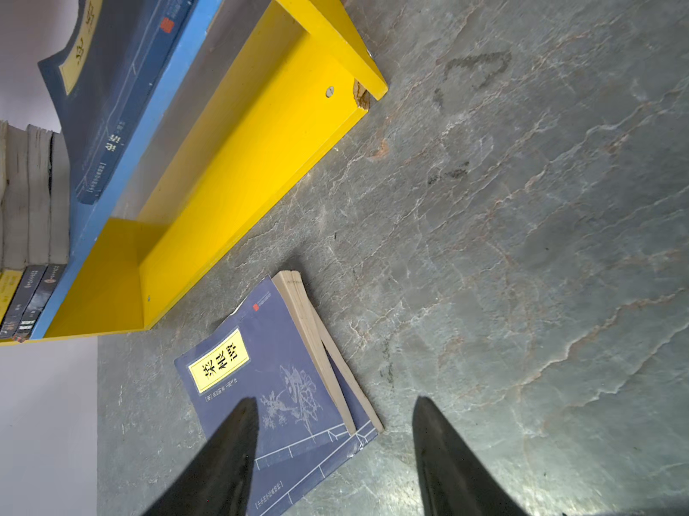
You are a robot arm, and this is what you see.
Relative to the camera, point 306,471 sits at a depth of 251 mm.
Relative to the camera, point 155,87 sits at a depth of 163 mm.
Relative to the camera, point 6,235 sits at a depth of 235 mm.
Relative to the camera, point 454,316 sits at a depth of 194 mm.
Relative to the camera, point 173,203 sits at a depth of 439 mm.
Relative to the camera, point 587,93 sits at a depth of 160 mm.
